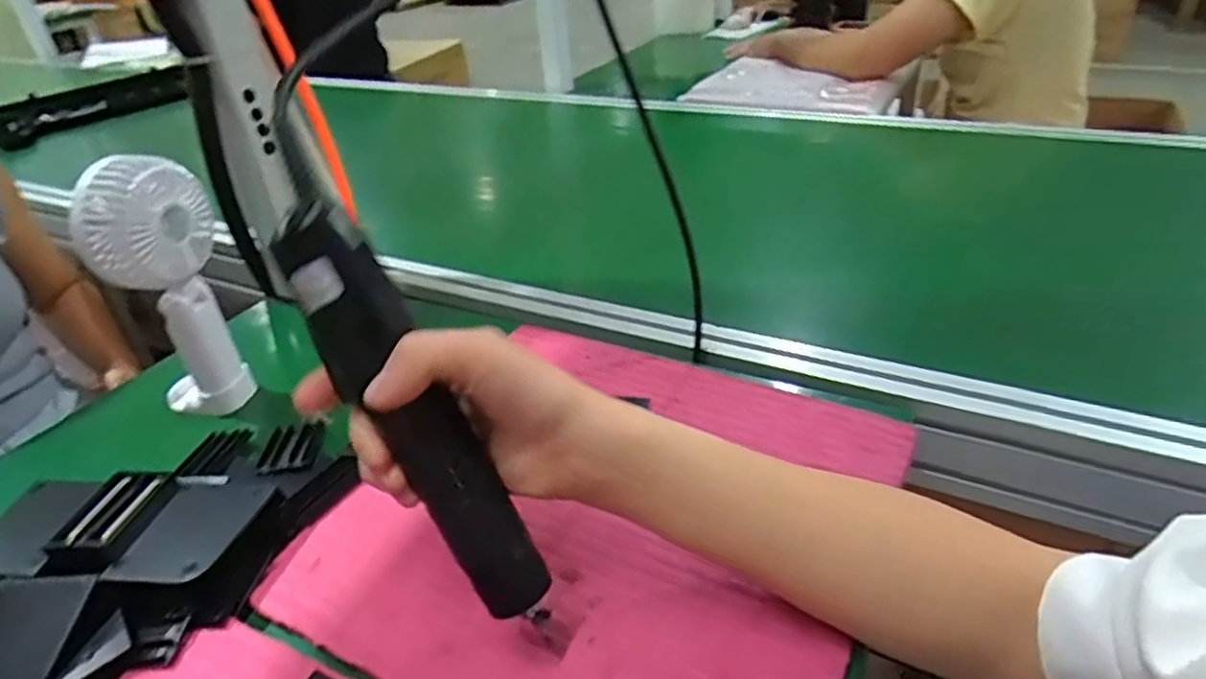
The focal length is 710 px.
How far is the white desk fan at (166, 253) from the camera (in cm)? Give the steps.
Edges: (126, 154), (194, 414)
Physical span parallel to the image plane ≈ 19.3 cm
Span in pixels = sqrt((194 - 126)^2 + (414 - 154)^2) = 269 px
Depth = focal length * physical span / span in pixels = 710 * 19.3 / 269 = 50.9 cm
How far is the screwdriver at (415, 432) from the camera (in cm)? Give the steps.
Edges: (294, 207), (517, 614)
Physical span parallel to the image plane ≈ 20.6 cm
Span in pixels = sqrt((517 - 294)^2 + (614 - 207)^2) = 464 px
Depth = focal length * physical span / span in pixels = 710 * 20.6 / 464 = 31.5 cm
